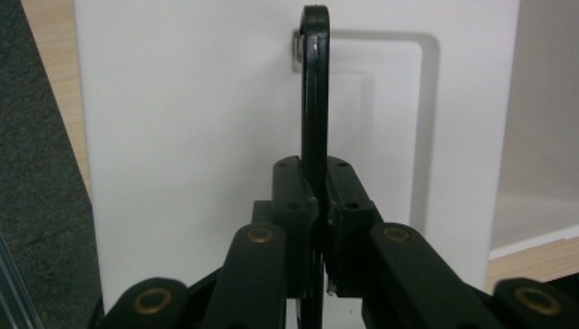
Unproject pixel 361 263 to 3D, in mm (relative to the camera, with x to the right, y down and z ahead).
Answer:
(18, 25, 81)

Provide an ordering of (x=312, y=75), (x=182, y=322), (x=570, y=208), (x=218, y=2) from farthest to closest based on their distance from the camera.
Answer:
(x=570, y=208), (x=218, y=2), (x=312, y=75), (x=182, y=322)

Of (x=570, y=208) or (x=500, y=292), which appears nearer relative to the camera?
(x=500, y=292)

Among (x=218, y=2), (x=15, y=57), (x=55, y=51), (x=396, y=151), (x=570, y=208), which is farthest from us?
(x=15, y=57)

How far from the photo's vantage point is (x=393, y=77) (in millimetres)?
164

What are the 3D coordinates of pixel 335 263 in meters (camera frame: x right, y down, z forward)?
(0.011, 0.025, 0.081)

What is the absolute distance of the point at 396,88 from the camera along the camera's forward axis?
16.6 centimetres

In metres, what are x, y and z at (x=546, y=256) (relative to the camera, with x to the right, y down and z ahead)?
(0.291, 0.104, 0.373)

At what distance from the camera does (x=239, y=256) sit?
0.07 metres

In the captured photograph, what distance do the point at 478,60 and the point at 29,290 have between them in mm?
1264

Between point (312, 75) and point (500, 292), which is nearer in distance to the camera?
point (500, 292)

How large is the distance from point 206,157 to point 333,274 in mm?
99

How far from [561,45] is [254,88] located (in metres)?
0.36

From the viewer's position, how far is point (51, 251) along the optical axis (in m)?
0.94

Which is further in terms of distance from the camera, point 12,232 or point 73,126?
point 12,232

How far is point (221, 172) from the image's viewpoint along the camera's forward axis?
162 millimetres

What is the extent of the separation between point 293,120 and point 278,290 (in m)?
0.11

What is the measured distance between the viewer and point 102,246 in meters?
0.16

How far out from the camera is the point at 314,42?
0.08m

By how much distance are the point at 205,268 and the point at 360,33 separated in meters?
0.14

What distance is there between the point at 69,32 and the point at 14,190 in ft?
2.92

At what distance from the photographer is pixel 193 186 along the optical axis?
0.16 m

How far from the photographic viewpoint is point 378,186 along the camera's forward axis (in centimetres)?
17.6
